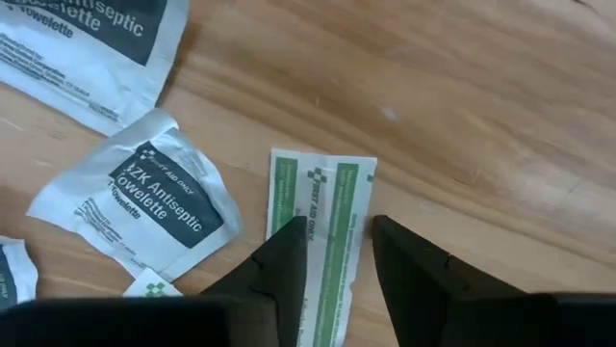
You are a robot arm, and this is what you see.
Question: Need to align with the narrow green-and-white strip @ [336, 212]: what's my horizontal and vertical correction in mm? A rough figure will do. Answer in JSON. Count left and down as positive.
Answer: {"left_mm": 3, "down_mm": -8}

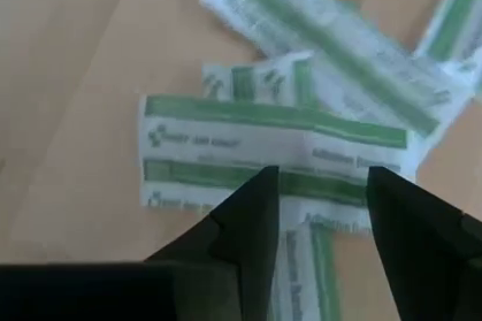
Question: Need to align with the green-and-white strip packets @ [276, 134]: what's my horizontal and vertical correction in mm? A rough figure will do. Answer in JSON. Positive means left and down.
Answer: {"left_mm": 16, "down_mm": -9}

